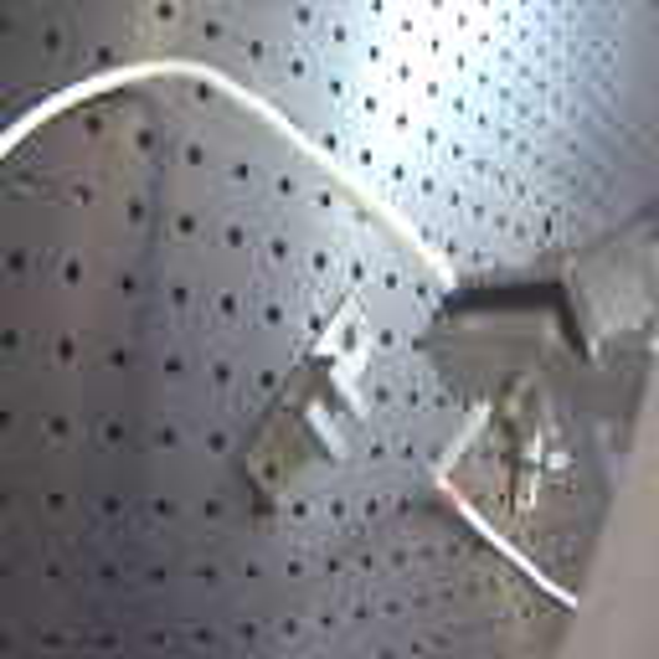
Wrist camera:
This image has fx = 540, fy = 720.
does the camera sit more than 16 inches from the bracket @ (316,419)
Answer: No.
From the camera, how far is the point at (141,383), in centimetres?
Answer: Maybe 22.9 centimetres.
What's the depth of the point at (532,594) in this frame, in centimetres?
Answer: Roughly 40.5 centimetres.
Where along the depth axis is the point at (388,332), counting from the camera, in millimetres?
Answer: Roughly 312 millimetres from the viewpoint.
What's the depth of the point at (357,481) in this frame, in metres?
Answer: The point at (357,481) sits about 0.298 metres away.
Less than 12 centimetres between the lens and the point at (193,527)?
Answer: No.
